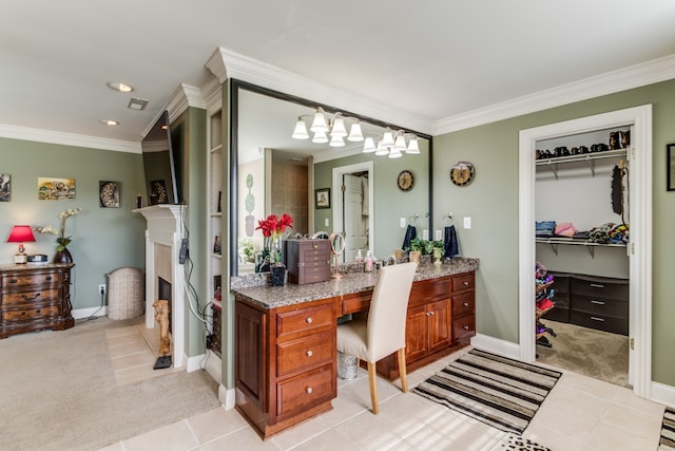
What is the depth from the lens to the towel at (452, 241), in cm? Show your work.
Opposite edges: (450, 225), (451, 258)
True size parallel to the image plane ≈ 34.8 cm
Size in pixels = √((451 - 450)² + (258 - 225)²) = 33 px
Focal length ≈ 330 px
Depth = focal length × true size / size in pixels = 330 × 34.8 / 33 = 348.0 cm
